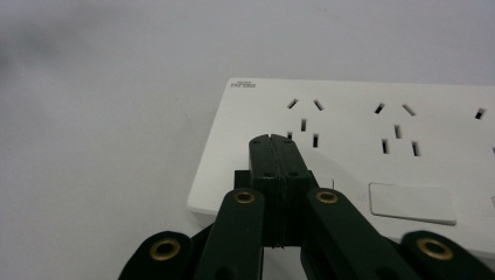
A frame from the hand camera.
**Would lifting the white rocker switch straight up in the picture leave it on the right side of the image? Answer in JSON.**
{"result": "yes"}

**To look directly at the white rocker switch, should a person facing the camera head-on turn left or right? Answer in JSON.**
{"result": "left"}

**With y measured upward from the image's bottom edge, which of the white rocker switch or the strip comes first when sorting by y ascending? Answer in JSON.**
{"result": "the white rocker switch"}

